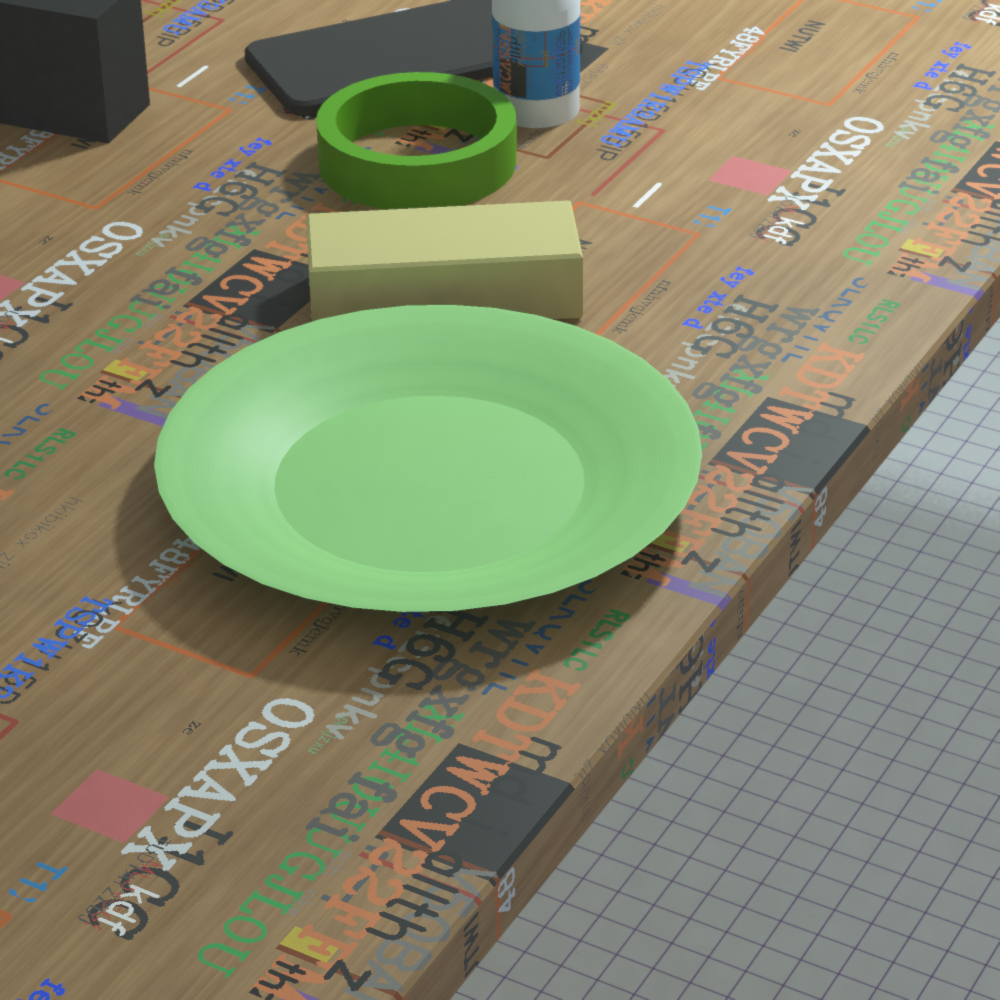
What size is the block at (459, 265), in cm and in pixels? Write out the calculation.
Real span ≈ 11.7 cm
Opposite edges: (309, 273), (582, 259)
Span in the image = √((582 − 309)² + (273 − 259)²) = 273 px
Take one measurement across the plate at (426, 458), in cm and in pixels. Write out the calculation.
Real span ≈ 21.4 cm
Opposite edges: (155, 458), (700, 458)
Span in the image = 700 − 155 = 545 px
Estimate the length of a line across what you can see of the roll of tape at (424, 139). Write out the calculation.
Real span ≈ 9.2 cm
Opposite edges: (317, 145), (515, 135)
Span in the image = √((515 − 317)² + (145 − 135)²) = 198 px
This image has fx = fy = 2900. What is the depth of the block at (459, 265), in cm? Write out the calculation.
Depth = focal length × real span / span in the image = 2900 × 11.7 / 273 = 124.3 cm
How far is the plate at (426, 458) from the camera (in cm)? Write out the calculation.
Depth = focal length × real span / span in the image = 2900 × 21.4 / 545 = 113.9 cm
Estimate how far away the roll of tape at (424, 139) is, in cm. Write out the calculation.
Depth = focal length × real span / span in the image = 2900 × 9.2 / 198 = 134.7 cm
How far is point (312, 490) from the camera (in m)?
1.147
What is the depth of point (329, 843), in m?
0.982
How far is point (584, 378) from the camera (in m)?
1.194
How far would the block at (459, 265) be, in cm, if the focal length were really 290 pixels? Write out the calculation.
Depth = focal length × real span / span in the image = 290 × 11.7 / 273 = 12.4 cm
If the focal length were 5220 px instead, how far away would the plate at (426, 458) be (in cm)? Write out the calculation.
Depth = focal length × real span / span in the image = 5220 × 21.4 / 545 = 205.0 cm
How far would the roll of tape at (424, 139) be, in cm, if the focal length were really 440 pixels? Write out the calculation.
Depth = focal length × real span / span in the image = 440 × 9.2 / 198 = 20.4 cm
